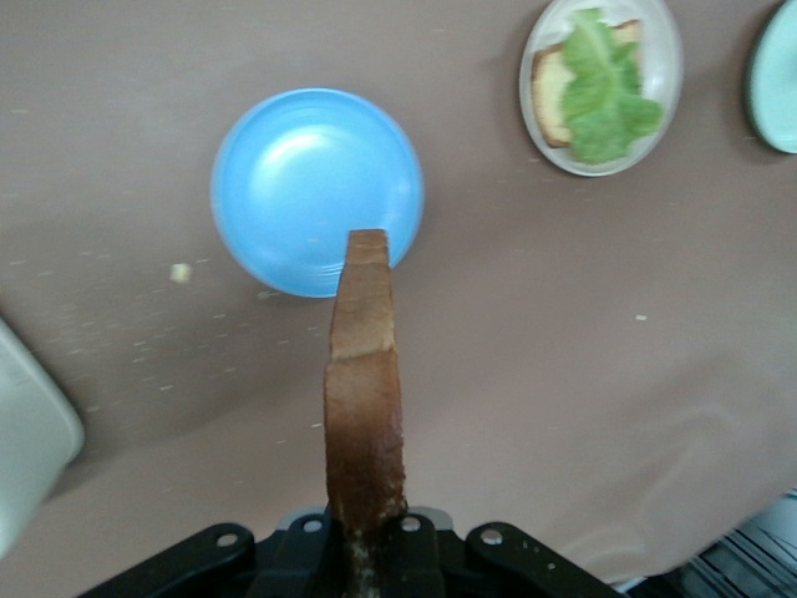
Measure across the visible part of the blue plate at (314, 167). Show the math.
Actual size ~ 20.3 cm
Edges: (222, 236), (410, 144)
Apparent size = sqrt((410 - 222)**2 + (236 - 144)**2) = 209 px
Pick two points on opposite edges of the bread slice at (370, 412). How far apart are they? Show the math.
Actual size ~ 1.9 cm
Edges: (324, 415), (400, 411)
Apparent size = sqrt((400 - 324)**2 + (415 - 411)**2) = 76 px
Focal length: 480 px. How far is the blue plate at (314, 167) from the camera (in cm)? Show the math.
Depth = focal length * actual size / apparent size = 480 * 20.3 / 209 = 46.6 cm
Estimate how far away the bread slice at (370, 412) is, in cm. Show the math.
Depth = focal length * actual size / apparent size = 480 * 1.9 / 76 = 12.0 cm
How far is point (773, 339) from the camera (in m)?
0.754
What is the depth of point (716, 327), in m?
0.710
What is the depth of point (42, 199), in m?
0.420
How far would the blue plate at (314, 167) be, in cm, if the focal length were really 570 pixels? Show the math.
Depth = focal length * actual size / apparent size = 570 * 20.3 / 209 = 55.4 cm
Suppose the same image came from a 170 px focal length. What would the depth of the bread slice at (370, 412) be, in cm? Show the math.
Depth = focal length * actual size / apparent size = 170 * 1.9 / 76 = 4.2 cm
